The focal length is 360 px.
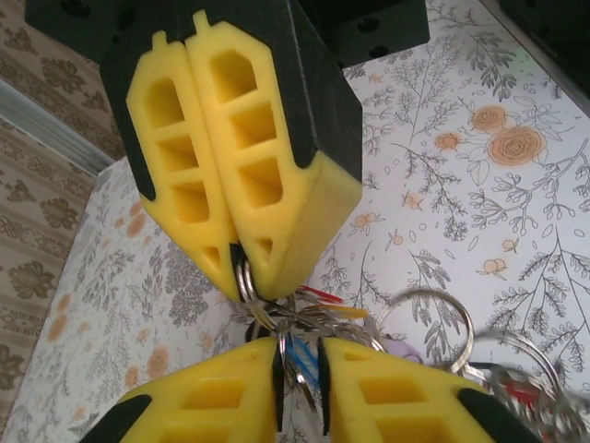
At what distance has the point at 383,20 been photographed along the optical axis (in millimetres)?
106

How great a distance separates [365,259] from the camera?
12.18 inches

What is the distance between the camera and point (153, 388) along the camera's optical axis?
0.07 metres

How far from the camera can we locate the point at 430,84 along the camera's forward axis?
374 mm

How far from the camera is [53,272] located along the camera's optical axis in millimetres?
621

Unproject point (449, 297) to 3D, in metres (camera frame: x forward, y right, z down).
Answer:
(0.257, 0.109, 0.054)

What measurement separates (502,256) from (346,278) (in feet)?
0.40

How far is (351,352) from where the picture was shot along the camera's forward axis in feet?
0.26

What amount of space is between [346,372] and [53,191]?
2.555 ft

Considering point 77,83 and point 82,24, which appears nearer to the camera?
point 82,24

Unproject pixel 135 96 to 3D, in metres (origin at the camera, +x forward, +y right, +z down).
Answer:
(0.086, -0.039, -0.030)

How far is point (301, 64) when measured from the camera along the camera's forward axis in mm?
71

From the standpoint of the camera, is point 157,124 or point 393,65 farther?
point 393,65

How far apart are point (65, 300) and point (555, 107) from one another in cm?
65.2

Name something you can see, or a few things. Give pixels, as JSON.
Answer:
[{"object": "thin metal keyring", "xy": [245, 282]}]

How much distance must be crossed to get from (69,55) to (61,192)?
25.2 centimetres

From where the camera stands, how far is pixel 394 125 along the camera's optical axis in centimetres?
37.1

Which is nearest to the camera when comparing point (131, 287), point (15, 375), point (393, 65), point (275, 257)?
point (275, 257)
